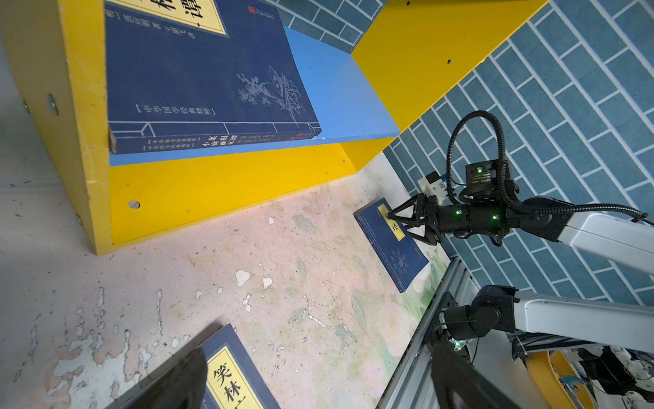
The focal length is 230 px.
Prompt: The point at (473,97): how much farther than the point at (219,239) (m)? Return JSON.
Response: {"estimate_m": 0.331}

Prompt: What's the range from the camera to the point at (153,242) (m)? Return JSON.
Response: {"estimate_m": 0.258}

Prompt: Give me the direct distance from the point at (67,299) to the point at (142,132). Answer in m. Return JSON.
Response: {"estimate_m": 0.175}

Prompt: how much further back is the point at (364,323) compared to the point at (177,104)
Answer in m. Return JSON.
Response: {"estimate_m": 0.239}

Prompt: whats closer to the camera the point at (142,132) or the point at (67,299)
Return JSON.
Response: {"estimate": "point at (142,132)"}

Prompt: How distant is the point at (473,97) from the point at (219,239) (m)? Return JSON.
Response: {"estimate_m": 0.739}

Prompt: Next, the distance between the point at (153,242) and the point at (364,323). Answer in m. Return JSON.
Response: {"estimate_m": 0.328}

